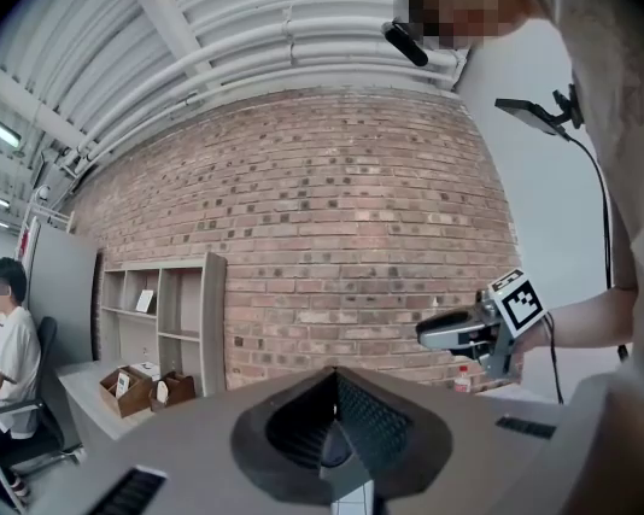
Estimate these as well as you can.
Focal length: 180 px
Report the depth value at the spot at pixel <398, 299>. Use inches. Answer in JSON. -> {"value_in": 25.5}
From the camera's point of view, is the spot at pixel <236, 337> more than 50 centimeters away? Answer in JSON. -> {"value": true}
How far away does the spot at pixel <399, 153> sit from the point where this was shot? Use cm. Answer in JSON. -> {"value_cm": 81.1}
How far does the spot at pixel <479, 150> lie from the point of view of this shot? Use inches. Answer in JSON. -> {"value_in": 31.1}
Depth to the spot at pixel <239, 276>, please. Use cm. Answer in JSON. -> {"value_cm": 73.8}
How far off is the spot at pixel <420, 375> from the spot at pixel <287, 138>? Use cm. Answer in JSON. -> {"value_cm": 129.0}
